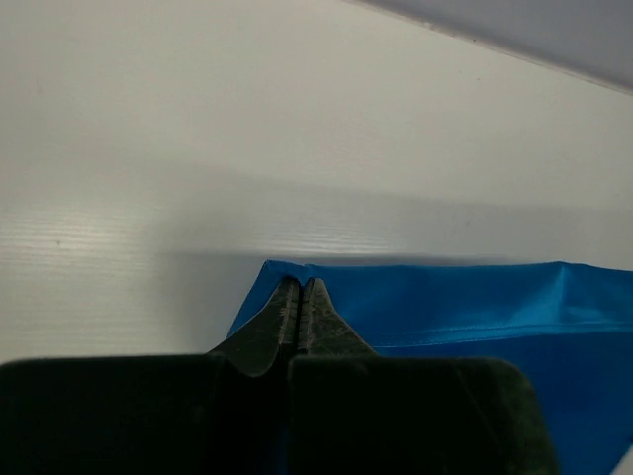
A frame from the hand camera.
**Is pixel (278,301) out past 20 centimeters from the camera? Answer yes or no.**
No

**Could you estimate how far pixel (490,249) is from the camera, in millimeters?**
~412 millimeters

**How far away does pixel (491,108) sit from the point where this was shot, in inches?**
~16.2 inches

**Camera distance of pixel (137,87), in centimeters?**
~29.2 centimeters

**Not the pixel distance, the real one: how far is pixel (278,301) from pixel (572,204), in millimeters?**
~467 millimeters

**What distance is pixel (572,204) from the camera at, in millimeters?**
~456 millimeters

